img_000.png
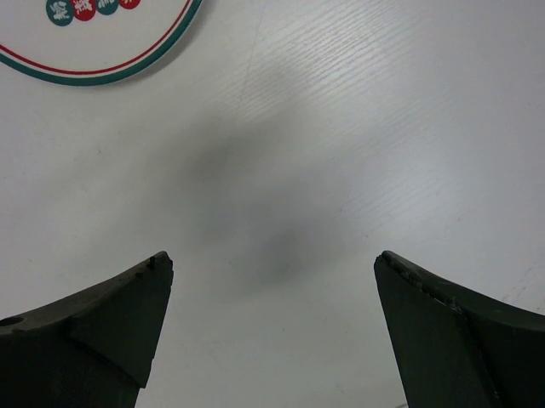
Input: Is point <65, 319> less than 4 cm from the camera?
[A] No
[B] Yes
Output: [A]
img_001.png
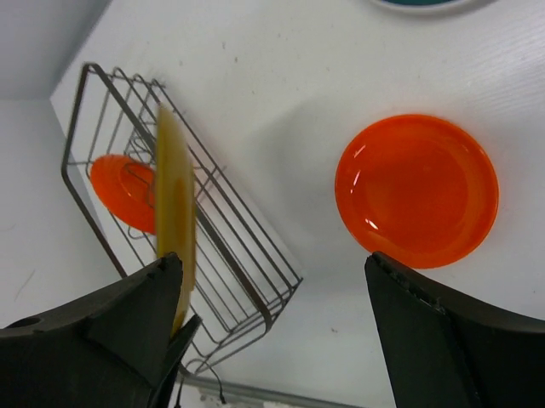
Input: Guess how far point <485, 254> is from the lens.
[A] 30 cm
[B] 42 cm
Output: [A]
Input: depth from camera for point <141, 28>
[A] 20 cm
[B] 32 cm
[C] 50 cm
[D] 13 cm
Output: [C]
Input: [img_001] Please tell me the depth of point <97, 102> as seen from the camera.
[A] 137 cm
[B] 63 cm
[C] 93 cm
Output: [B]
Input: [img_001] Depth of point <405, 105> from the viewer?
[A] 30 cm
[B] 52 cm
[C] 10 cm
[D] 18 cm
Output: [A]
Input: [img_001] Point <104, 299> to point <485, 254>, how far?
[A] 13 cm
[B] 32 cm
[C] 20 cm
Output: [B]
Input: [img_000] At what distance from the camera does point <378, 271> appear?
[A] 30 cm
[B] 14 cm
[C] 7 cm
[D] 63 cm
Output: [B]
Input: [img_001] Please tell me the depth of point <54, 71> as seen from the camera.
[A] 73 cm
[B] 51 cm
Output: [A]
